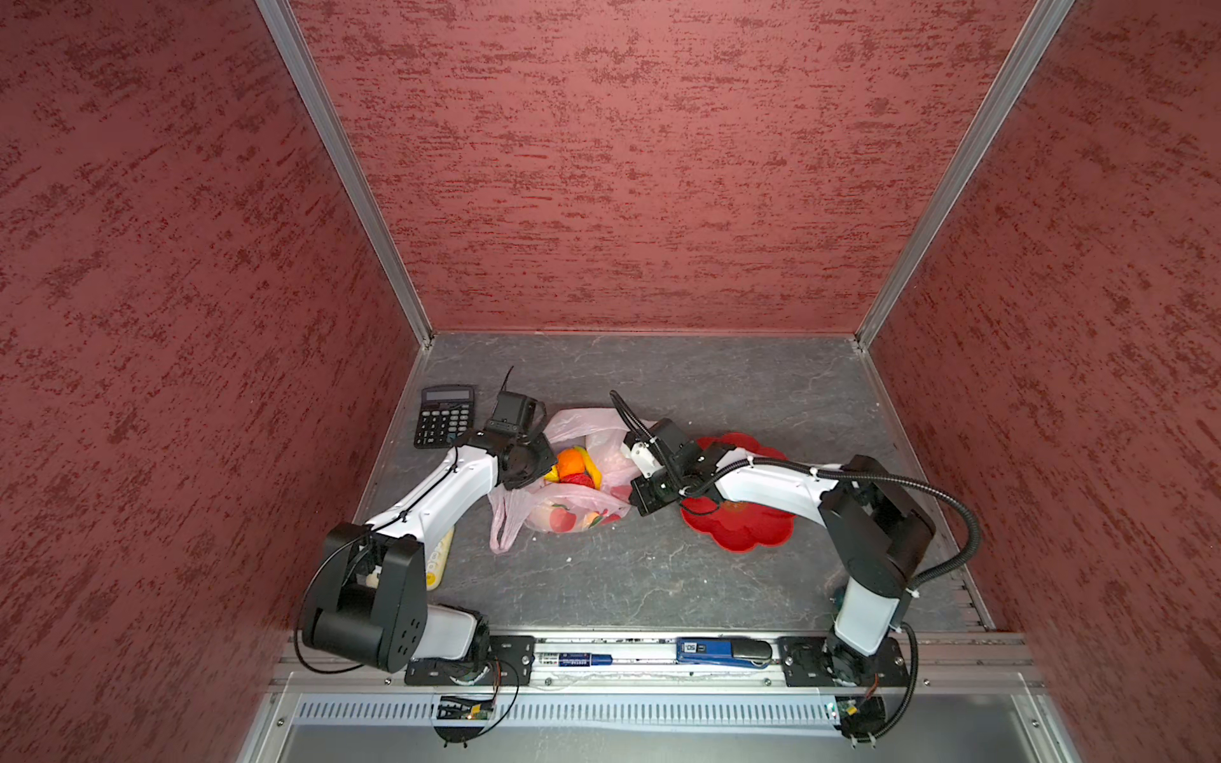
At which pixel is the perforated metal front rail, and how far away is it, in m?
(513, 710), 0.716 m
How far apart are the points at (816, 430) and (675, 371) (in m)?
0.359
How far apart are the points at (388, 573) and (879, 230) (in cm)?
111.7
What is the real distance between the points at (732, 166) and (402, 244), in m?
0.748
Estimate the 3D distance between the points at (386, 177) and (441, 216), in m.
0.121
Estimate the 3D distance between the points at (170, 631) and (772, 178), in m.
1.178
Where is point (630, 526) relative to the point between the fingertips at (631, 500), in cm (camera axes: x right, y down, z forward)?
-0.2, 5.4, 0.8
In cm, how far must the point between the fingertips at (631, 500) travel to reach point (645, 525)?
6.0
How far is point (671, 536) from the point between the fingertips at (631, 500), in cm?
10.5
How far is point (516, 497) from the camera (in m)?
0.826
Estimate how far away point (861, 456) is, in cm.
52.9
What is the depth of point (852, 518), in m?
0.480
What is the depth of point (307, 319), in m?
0.817
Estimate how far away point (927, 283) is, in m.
1.040
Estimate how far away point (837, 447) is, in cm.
102.4
